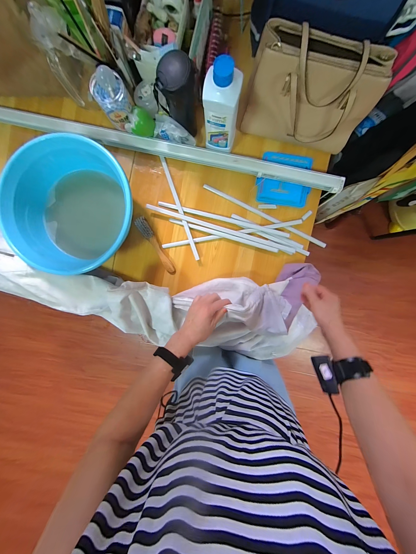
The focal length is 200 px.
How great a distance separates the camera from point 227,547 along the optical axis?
18.6 cm

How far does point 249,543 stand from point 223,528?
0.083 feet

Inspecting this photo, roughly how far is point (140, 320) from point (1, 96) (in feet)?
2.603

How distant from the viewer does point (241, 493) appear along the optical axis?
0.745 ft

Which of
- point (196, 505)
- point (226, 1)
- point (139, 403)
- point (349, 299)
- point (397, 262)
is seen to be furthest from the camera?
point (349, 299)

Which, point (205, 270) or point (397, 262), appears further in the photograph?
point (397, 262)

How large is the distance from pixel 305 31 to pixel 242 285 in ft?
1.783

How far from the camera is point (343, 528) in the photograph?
19.7 centimetres

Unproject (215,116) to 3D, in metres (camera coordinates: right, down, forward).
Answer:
(0.017, -0.376, 0.475)

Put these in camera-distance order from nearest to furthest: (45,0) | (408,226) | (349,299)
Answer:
(45,0)
(408,226)
(349,299)

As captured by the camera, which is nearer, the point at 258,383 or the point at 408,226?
the point at 258,383

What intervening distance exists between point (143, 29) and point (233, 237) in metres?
0.548

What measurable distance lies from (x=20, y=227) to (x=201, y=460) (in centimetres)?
70.2

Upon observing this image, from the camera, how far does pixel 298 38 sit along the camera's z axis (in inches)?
16.01

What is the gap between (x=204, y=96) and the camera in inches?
17.30

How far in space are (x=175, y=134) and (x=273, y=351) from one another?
0.707 m

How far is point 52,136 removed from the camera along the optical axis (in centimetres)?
50.4

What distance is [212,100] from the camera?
442mm

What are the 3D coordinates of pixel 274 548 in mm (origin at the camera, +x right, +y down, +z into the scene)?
(61, 247, 184)

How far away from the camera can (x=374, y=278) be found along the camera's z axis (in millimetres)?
1370

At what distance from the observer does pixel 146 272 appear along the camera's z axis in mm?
648

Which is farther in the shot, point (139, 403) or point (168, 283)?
point (168, 283)

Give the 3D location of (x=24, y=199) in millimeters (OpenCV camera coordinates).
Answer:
(-512, -215, 565)
